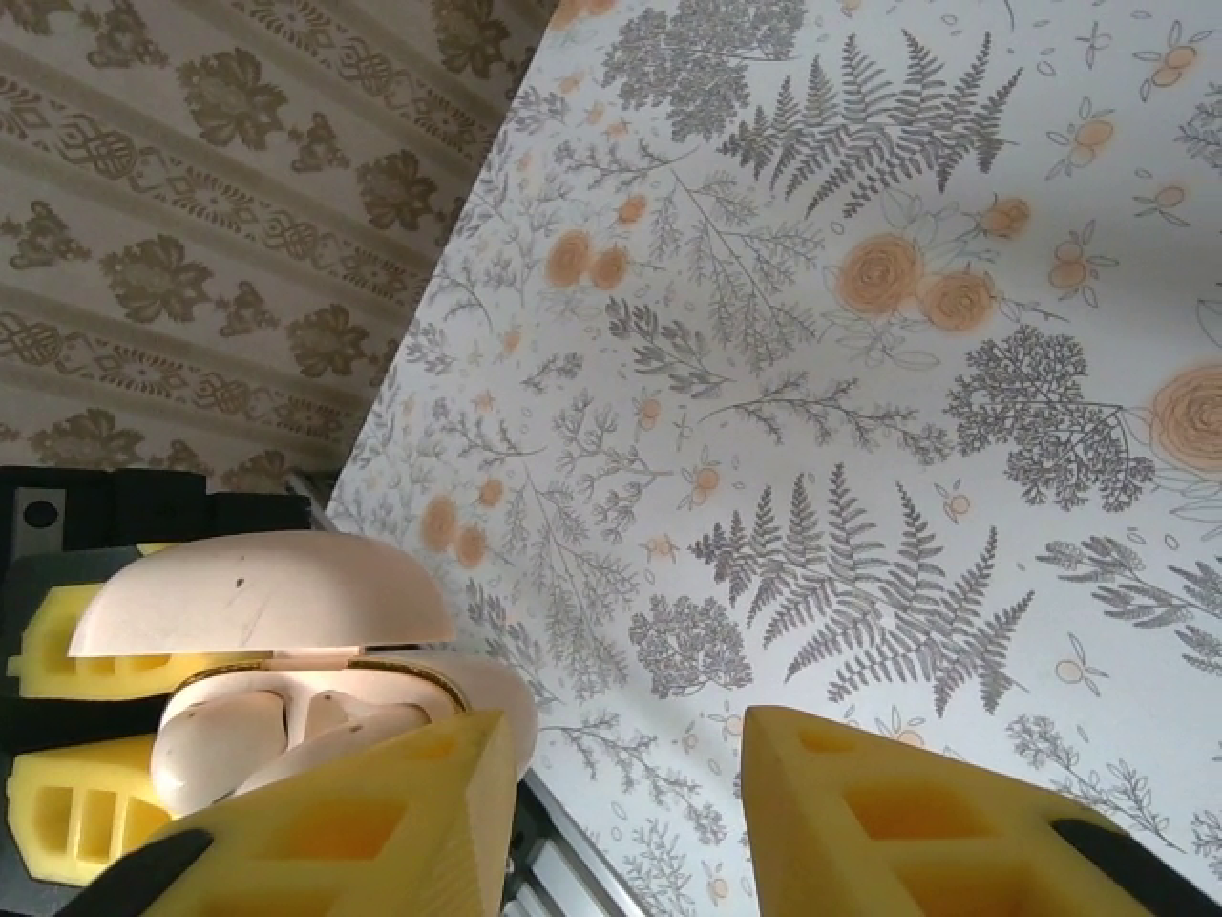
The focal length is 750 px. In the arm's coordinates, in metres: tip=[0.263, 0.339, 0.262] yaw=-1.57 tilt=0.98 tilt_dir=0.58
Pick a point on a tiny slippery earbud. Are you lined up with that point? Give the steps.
Tiny slippery earbud: at (226, 736)
Going straight down, the gripper lands at: (1040, 713)
Offset right in the picture ≈ -0.042 m
Offset up in the picture ≈ 0.001 m
Picture right, in the arm's axes = (cos(yaw), sin(yaw)) = (cos(-1.57), sin(-1.57)) = (0.001, -1.000)
Picture up, in the arm's axes = (-sin(yaw), cos(yaw)) = (1.000, 0.001)
Move = offset right × picture right + offset up × picture up = -0.042 × (0.001, -1.000) + 0.001 × (1.000, 0.001) = (0.001, 0.042) m
Goal = tip + move = (0.263, 0.339) + (0.001, 0.042) = (0.264, 0.381) m
Distance to move = √(0.001² + 0.042²) = 0.042 m
Lined up (within 0.02 m)? 0.042 ≥ 0.02, so no
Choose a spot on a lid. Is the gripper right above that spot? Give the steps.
Lid: at (270, 591)
Going straight down, the gripper lands at: (1040, 713)
Offset right in the picture ≈ -0.021 m
Offset up in the picture ≈ 0.017 m
Picture right, in the arm's axes = (cos(yaw), sin(yaw)) = (cos(-1.57), sin(-1.57)) = (0.001, -1.000)
Picture up, in the arm's axes = (-sin(yaw), cos(yaw)) = (1.000, 0.001)
Move = offset right × picture right + offset up × picture up = -0.021 × (0.001, -1.000) + 0.017 × (1.000, 0.001) = (0.017, 0.021) m
Goal = tip + move = (0.263, 0.339) + (0.017, 0.021) = (0.280, 0.360) m
Distance to move = √(0.017² + 0.021²) = 0.027 m
Lined up (within 0.02 m)? 0.027 ≥ 0.02, so no
